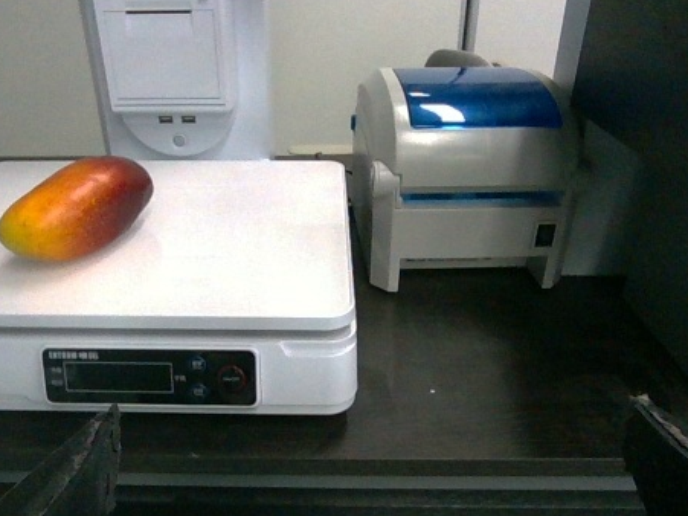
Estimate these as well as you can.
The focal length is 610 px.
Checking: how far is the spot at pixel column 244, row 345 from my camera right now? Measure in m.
About 0.373 m.
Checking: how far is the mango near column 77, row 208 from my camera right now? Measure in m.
About 0.399 m.
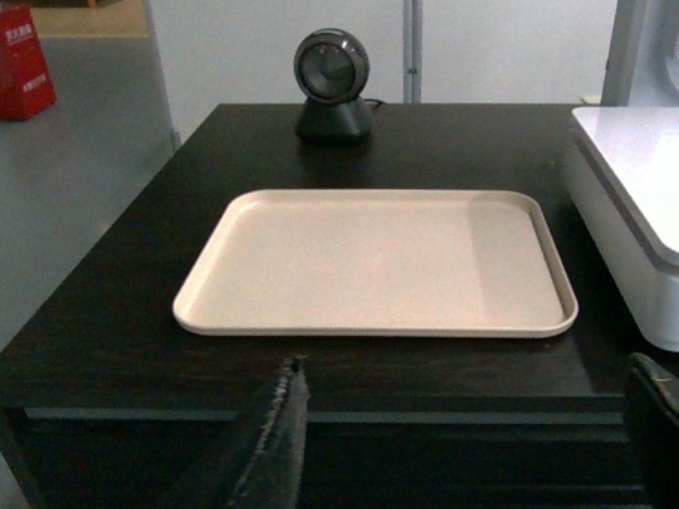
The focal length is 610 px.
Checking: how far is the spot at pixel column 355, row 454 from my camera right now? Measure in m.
About 0.407 m.
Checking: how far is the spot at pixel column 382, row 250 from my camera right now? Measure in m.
About 0.536 m.
